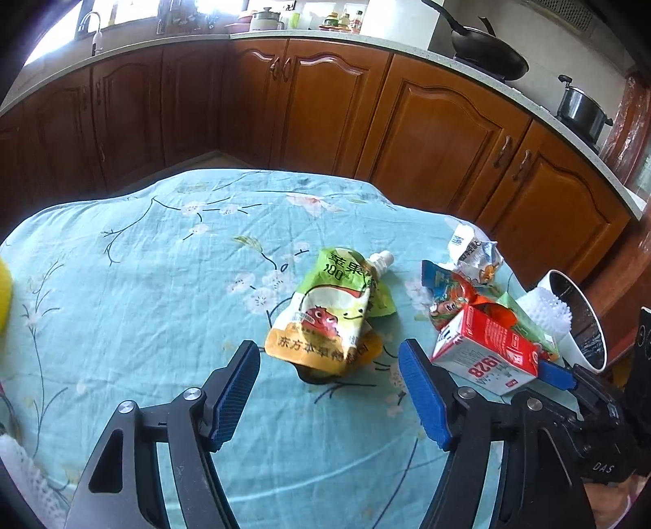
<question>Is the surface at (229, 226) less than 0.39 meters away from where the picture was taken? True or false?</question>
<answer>true</answer>
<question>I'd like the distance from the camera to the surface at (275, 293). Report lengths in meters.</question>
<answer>About 0.201 meters from the camera.</answer>
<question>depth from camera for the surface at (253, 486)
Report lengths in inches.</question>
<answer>It's about 4.2 inches away.</answer>
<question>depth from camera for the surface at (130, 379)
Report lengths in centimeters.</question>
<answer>That's 12.5 centimeters.</answer>
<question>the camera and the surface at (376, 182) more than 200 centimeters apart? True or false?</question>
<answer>false</answer>
